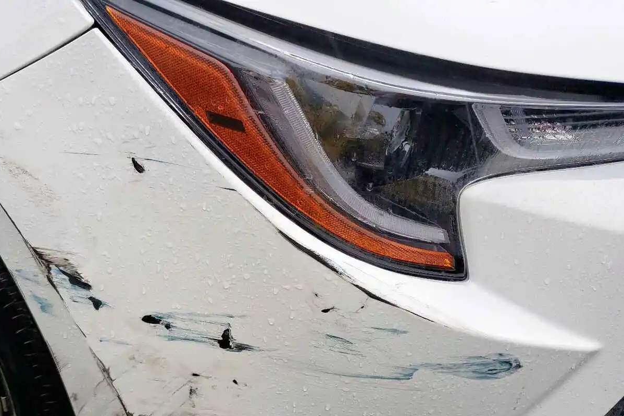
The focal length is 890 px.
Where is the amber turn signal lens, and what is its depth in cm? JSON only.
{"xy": [254, 137], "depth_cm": 84.9}
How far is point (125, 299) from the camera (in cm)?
93.7
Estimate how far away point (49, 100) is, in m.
0.882
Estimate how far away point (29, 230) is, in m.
0.954
